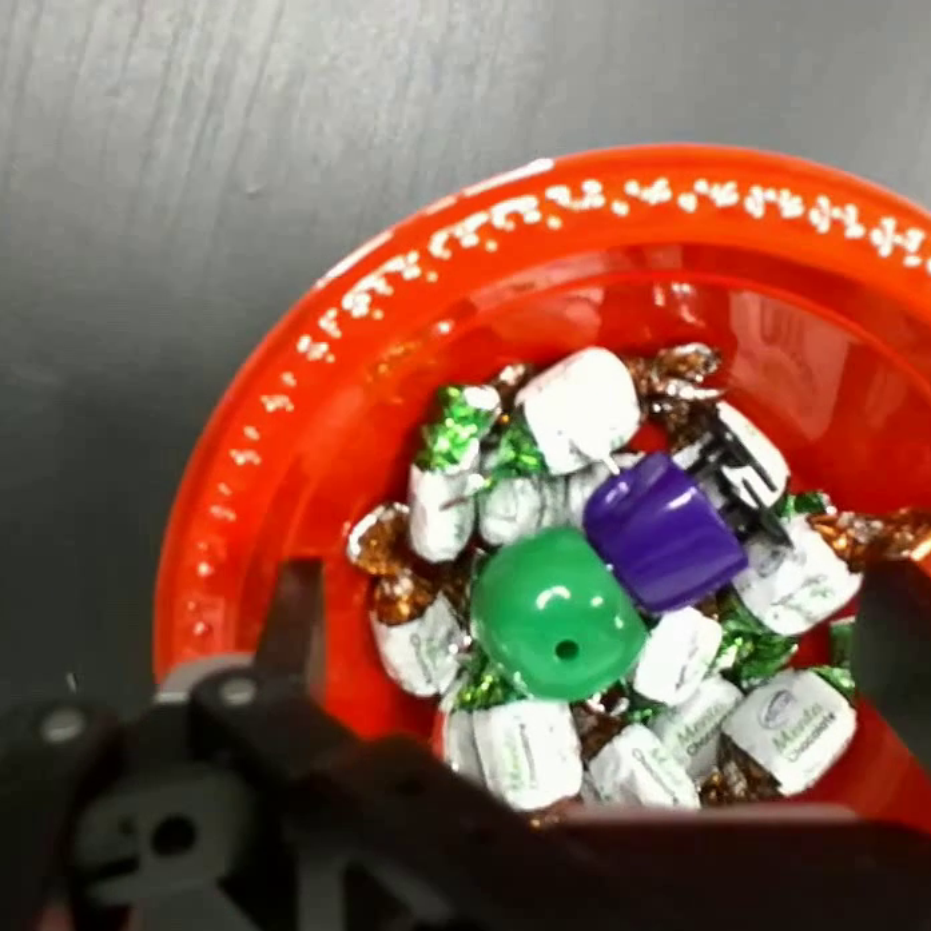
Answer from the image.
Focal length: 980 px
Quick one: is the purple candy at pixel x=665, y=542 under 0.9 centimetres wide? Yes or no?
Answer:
no
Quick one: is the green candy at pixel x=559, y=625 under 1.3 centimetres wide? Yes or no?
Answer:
no
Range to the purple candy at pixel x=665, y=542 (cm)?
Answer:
Roughly 17.9 centimetres.
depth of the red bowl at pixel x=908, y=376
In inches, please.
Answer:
6.8 inches, roughly.
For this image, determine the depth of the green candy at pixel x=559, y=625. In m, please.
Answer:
Close to 0.181 metres.
